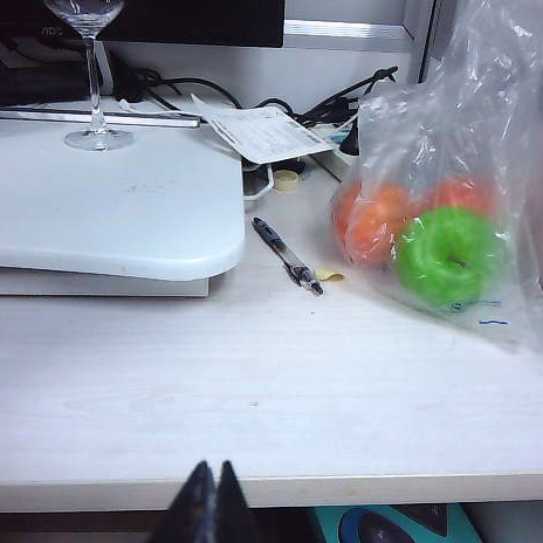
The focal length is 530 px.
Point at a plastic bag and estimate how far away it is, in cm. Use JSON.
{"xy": [458, 157], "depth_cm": 40.3}
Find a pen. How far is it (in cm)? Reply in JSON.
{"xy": [288, 254], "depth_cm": 49.3}
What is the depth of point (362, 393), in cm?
34.3
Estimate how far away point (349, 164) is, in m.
0.648
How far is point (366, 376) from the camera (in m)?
0.358
